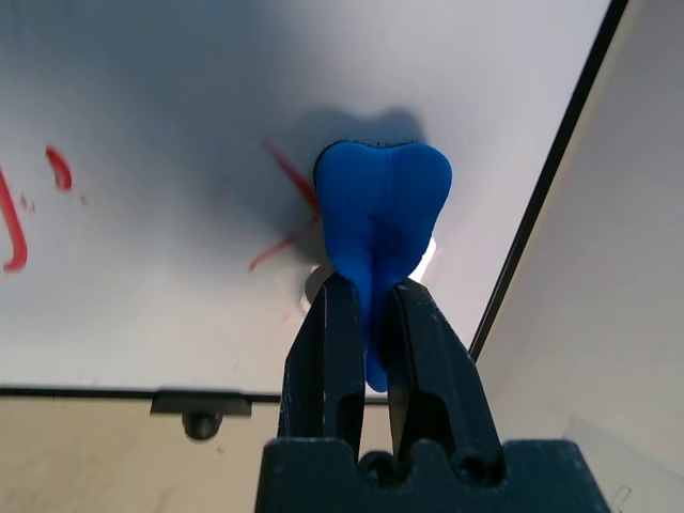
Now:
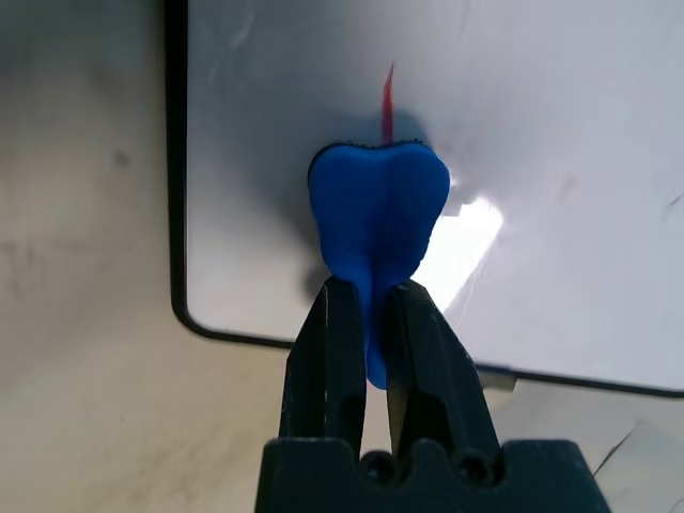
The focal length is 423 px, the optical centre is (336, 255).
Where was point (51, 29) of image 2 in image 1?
out of view
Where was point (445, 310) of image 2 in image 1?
[173, 326]
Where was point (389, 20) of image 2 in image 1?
out of view
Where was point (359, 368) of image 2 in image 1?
on the gripper
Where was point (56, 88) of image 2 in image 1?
out of view
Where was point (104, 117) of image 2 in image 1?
out of view
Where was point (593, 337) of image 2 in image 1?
hidden
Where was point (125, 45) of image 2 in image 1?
out of view
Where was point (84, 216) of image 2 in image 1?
out of view
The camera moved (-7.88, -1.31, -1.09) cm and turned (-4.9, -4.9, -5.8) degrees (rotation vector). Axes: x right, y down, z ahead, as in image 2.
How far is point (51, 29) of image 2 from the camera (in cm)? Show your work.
Same point in image 1: out of view, so can't triangulate
Depth ~ 8.4 cm
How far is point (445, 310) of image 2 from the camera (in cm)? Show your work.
Same point in image 1: (173, 326)
Lens distortion: small
Without the rotation = (173, 326) rotated by (4.9, 4.9, 5.8) degrees = (210, 273)
Shift in x = 210 - 445 = -235 px
Pixels from centre = 210 - 336 = -126 px
Depth = (focal length * move right - pixels from centre * move ahead) / shift = (423 * (-7.88) - (-126) * (-1.09)) / (-235) = (-3333.24 - 137.34) / (-235) = -3470.58 / (-235) = 14.8 cm
